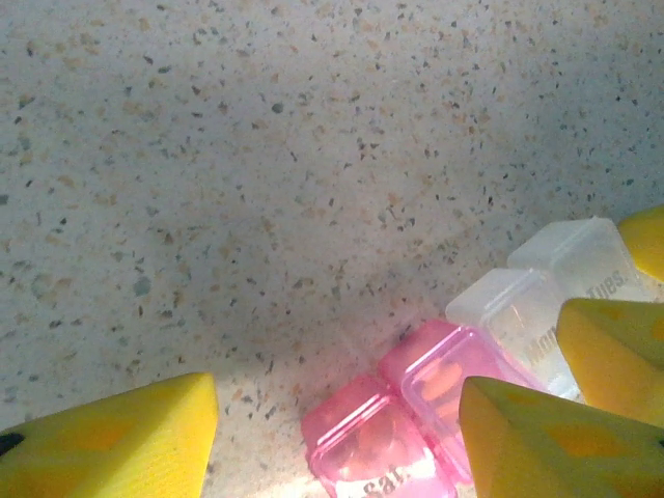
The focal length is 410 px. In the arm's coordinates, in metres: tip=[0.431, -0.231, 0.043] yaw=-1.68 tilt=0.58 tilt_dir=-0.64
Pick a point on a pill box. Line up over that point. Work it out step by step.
Pill box: pixel (515, 305)
Where the gripper would land: (307, 364)
Offset right in the picture ≈ 0.055 m
Offset up in the picture ≈ 0.018 m
Picture right, in the arm's axes = (cos(yaw), sin(yaw)) = (cos(-1.68), sin(-1.68)) = (-0.109, -0.994)
Picture up, in the arm's axes = (-sin(yaw), cos(yaw)) = (0.994, -0.109)
Move = offset right × picture right + offset up × picture up = 0.055 × (-0.109, -0.994) + 0.018 × (0.994, -0.109) = (0.012, -0.057) m
Goal = tip + move = (0.431, -0.231) + (0.012, -0.057) = (0.443, -0.288) m
Distance to move = √(0.012² + (-0.057)²) = 0.058 m
Lined up before the move (within 0.02 m)? 0.058 ≥ 0.02, so no
